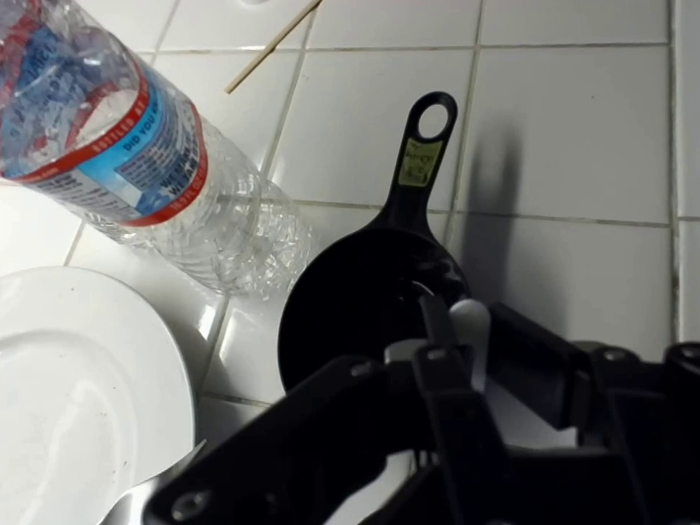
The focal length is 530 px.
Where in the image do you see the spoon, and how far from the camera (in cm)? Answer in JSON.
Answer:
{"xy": [470, 325], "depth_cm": 14.9}

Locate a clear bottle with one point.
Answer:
(122, 138)

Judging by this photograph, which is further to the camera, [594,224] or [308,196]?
[308,196]

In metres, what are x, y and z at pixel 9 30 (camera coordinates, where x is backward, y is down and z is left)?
(-0.141, -0.059, 0.086)

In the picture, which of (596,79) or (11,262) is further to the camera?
(11,262)

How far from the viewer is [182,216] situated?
195 mm

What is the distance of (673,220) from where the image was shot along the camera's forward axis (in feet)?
0.80

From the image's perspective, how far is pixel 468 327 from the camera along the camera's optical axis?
14.9 centimetres

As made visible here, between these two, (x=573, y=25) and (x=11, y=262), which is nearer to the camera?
(x=573, y=25)

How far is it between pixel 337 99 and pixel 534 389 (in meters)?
0.24

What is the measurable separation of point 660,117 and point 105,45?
0.25 metres

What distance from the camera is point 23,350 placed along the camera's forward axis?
0.30 m

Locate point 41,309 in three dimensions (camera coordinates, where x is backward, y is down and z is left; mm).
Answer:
(-296, 25, 166)

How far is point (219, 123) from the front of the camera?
0.34 m

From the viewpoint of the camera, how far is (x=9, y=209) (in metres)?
0.36

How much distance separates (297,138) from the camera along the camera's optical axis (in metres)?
0.32

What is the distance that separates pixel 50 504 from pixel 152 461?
61 mm

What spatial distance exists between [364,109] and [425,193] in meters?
0.10

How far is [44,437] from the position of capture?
276mm
